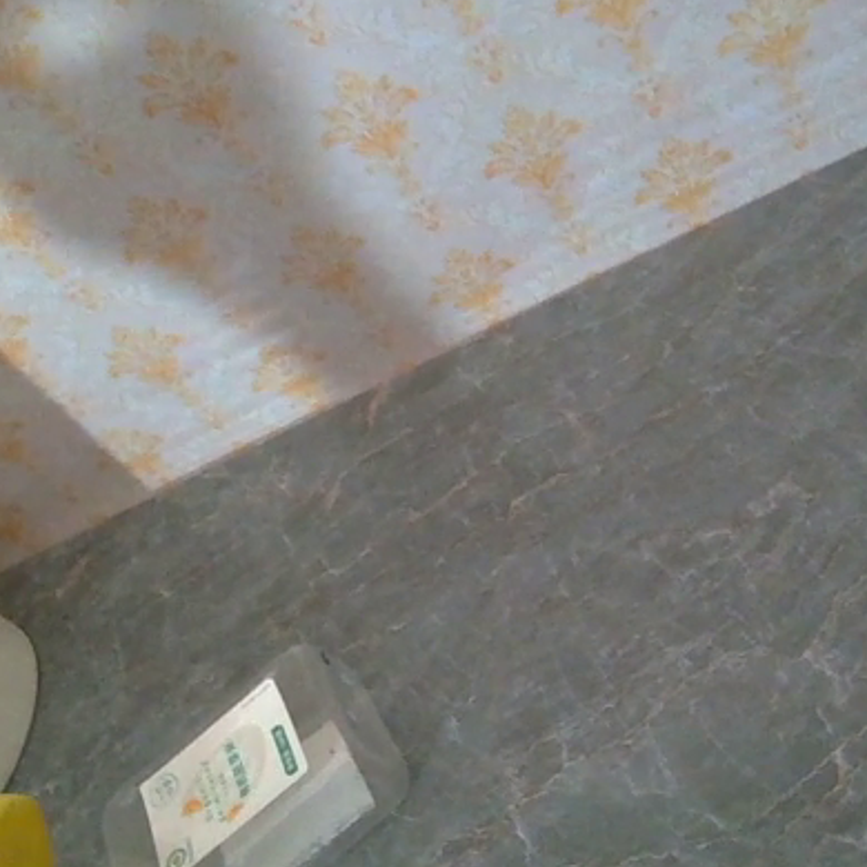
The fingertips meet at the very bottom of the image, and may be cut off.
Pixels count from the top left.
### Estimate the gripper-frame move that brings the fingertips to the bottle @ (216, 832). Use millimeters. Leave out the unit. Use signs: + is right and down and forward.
-119, 230, 219

